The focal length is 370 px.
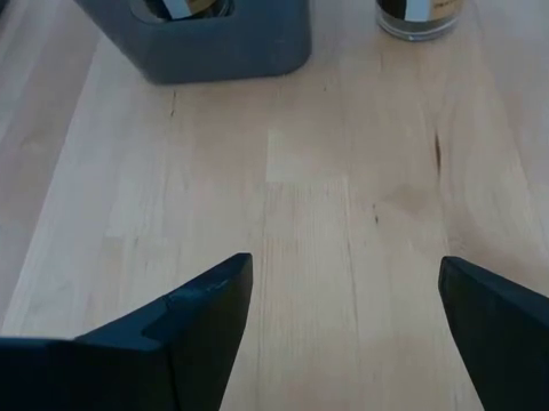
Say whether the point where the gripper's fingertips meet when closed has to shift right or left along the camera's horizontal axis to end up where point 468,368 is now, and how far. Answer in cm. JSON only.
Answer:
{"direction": "right", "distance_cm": 2.7}

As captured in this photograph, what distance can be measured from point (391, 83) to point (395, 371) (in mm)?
164

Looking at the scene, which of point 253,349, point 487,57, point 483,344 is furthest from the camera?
point 487,57

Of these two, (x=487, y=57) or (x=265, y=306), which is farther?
(x=487, y=57)

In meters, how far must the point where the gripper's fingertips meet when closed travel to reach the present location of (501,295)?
0.044

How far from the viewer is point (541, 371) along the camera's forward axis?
0.061 meters

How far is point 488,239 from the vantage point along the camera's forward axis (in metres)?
0.172

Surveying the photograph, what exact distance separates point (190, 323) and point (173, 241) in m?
0.144

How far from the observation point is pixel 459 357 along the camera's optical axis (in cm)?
15.3

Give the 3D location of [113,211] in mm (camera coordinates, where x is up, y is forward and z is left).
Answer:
(-4, 223, 93)

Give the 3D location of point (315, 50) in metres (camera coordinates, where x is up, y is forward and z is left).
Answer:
(0.104, 0.249, -0.028)

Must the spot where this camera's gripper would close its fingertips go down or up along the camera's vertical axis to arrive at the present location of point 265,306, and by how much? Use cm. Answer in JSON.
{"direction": "down", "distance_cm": 2.9}

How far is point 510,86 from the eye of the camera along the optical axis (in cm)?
20.8

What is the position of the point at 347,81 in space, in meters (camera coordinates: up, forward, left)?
(0.078, 0.232, -0.046)

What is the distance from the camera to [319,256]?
0.611 feet

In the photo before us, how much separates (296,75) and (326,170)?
2.98 inches

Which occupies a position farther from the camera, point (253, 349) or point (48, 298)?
point (48, 298)

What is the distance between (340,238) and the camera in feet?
0.618

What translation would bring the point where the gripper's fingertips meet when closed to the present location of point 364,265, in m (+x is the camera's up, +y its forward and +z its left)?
(-0.009, 0.071, -0.025)

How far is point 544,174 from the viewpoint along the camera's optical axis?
0.181 m

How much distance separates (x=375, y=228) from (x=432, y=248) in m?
0.029

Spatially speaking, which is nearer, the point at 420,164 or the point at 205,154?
the point at 420,164

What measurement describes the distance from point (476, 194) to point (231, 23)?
15.9cm

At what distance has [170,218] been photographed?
0.699 feet

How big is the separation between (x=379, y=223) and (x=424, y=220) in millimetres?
23

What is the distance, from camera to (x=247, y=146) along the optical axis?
22.5cm

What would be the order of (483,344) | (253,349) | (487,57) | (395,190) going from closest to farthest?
1. (483,344)
2. (253,349)
3. (395,190)
4. (487,57)
